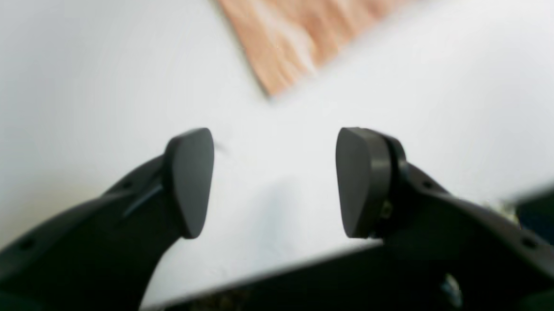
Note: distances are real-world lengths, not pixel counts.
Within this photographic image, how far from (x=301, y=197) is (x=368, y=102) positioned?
79 mm

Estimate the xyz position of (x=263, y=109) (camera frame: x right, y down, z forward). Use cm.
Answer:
(-1.0, -3.3, 18.5)

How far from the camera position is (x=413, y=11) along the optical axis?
158mm

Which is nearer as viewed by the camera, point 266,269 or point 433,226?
point 433,226

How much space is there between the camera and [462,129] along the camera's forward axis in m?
0.162

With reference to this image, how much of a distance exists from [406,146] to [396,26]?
0.077 meters

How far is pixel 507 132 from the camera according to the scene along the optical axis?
0.156 metres

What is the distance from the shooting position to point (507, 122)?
156mm

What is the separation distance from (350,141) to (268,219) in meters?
0.116

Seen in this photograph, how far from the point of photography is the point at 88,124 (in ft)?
0.698

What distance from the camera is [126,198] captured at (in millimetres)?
68

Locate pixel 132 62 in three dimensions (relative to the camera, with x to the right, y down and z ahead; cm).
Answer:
(-11.0, -7.1, 19.9)

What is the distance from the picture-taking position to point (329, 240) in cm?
18.2

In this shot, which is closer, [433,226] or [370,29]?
[433,226]

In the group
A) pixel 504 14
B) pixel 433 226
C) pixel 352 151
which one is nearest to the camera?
pixel 433 226

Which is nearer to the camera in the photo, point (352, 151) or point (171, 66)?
point (352, 151)

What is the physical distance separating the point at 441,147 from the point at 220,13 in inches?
6.87

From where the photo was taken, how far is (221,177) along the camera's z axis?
0.195 meters

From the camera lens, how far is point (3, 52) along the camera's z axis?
21.7 cm

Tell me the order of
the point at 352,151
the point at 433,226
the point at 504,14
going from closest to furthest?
the point at 433,226
the point at 352,151
the point at 504,14

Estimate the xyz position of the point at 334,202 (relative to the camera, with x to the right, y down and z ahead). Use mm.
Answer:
(40, 34, 181)

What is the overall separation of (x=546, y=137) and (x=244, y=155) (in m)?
0.192

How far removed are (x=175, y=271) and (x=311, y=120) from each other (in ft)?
0.530
